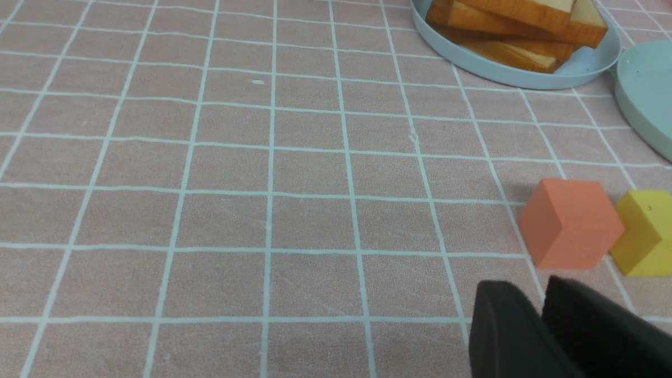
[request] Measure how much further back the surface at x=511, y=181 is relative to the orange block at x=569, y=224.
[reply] about 0.068 m
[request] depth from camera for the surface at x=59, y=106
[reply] about 0.305 m
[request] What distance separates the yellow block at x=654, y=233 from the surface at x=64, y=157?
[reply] about 0.319 m
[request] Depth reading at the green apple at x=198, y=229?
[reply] not visible
